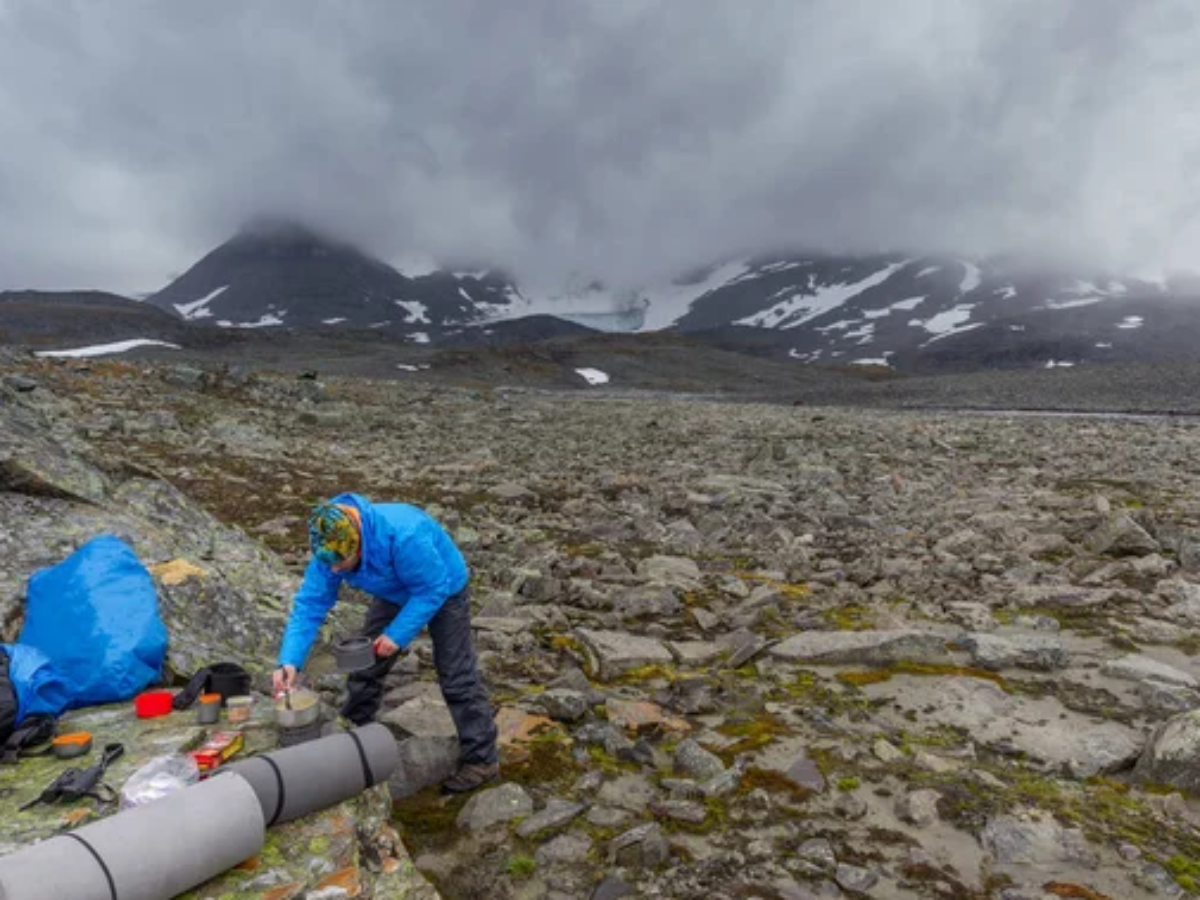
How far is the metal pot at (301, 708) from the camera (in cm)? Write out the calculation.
Endpoints: (276, 708), (321, 708)
Physical size: about 29.3 cm
Size in pixels = 321 - 276 = 45 px
Focal length: about 760 px
Distance = focal length * physical size / size in pixels = 760 * 29.3 / 45 = 494.8 cm
